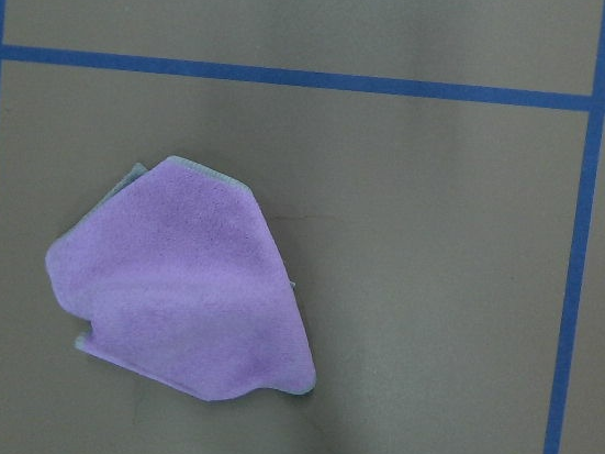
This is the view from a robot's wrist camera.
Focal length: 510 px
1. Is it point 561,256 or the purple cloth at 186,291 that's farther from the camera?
point 561,256
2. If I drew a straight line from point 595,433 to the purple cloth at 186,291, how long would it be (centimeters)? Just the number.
28.5
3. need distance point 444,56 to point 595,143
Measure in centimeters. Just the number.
11.3
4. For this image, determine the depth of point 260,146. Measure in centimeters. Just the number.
33.9
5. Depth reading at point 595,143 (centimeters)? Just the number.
32.5
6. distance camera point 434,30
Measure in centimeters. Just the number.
32.6
